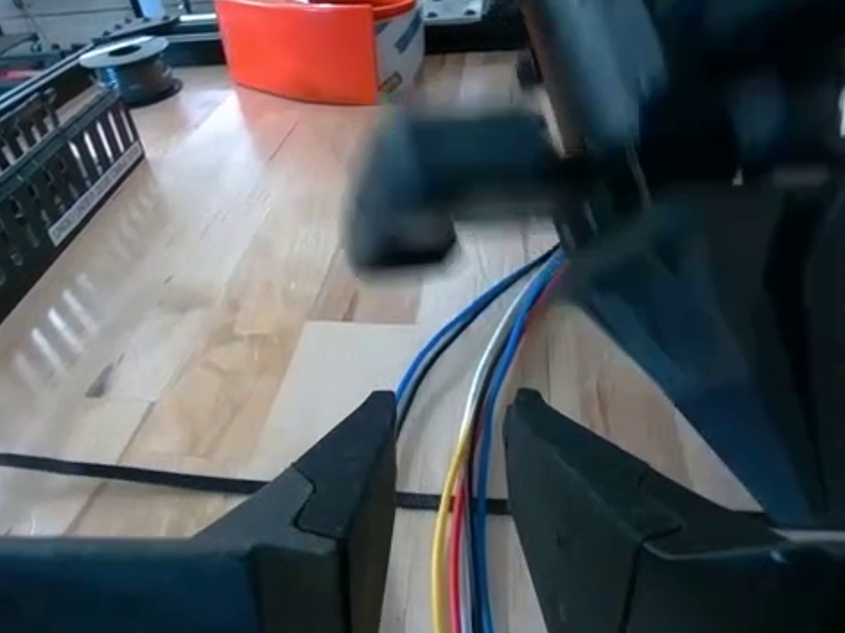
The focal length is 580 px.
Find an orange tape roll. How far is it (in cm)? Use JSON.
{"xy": [316, 33], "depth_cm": 39.2}
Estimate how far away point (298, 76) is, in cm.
41.7
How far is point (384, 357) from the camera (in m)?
0.216
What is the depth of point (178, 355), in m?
0.228
